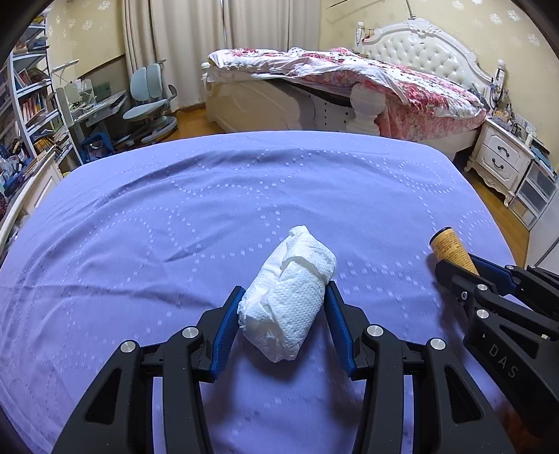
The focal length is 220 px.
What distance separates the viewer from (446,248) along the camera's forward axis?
0.12 meters

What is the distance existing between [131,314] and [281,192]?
165 millimetres

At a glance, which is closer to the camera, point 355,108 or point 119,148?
point 355,108

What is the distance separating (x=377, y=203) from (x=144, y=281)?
20.8 cm

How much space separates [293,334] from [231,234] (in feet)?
0.34

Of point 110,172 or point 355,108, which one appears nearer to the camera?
point 110,172

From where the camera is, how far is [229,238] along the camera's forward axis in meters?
0.17

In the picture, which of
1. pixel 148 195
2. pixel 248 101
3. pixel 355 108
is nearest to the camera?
pixel 148 195

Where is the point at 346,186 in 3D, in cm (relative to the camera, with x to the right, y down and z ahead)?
(6.5, -4.0, 20.5)

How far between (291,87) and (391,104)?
1.295 feet

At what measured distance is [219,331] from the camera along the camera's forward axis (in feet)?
0.24

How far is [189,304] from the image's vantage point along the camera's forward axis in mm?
130

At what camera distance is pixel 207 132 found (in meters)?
1.77

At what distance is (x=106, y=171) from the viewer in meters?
0.27

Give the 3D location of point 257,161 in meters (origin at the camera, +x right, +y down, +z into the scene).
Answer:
(-0.025, -0.074, 0.240)

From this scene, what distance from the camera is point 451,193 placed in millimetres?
195

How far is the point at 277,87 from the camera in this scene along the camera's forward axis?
757 millimetres

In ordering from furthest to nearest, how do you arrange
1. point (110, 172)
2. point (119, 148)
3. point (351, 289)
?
point (119, 148), point (110, 172), point (351, 289)

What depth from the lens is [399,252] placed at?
0.492ft

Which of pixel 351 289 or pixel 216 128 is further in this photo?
pixel 216 128

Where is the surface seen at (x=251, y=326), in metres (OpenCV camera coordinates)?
(-0.013, 0.044, 0.089)

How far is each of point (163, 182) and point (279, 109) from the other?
75.4 centimetres

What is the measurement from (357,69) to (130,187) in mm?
513
